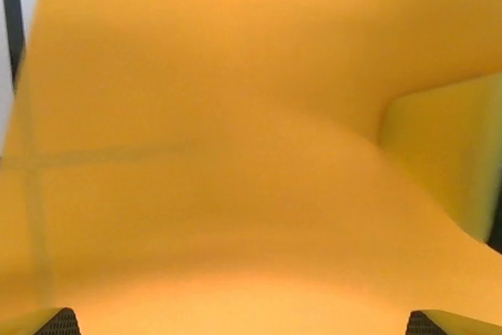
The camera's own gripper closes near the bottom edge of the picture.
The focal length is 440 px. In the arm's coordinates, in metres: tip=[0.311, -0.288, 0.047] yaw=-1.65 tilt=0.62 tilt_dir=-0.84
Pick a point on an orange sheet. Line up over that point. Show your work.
Orange sheet: at (197, 194)
Where the gripper would land: (182, 282)
Gap right in the picture: about 0.005 m
Gap up in the picture: about 0.025 m
Picture right, in the arm's axes = (cos(yaw), sin(yaw)) = (cos(-1.65), sin(-1.65)) = (-0.079, -0.997)
Picture up, in the arm's axes = (-sin(yaw), cos(yaw)) = (0.997, -0.079)
Move = gap right * picture right + gap up * picture up = 0.005 * (-0.079, -0.997) + 0.025 * (0.997, -0.079) = (0.025, -0.007) m
Target = tip + move = (0.311, -0.288) + (0.025, -0.007) = (0.336, -0.295) m
Length of the move = sqrt(0.025^2 + (-0.007)^2) = 0.026 m
Lined up already (within 0.02 m)? 0.026 >= 0.02, so no
